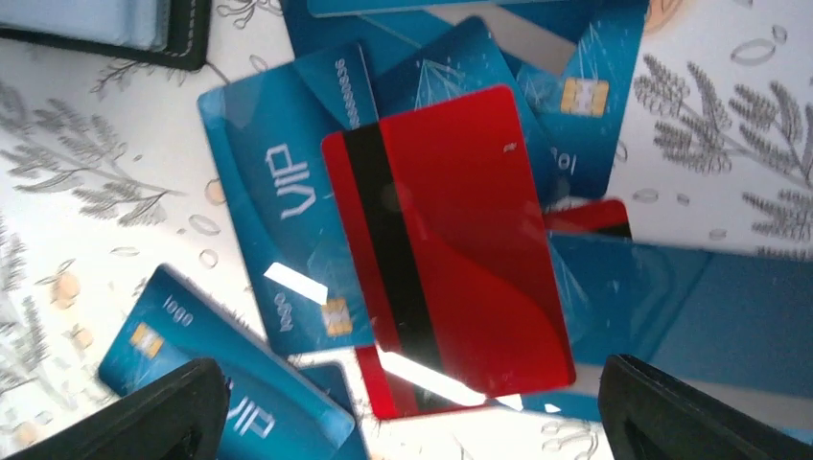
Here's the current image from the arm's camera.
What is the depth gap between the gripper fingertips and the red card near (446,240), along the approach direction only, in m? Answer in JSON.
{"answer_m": 0.032}
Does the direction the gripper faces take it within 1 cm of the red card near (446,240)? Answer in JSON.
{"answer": false}
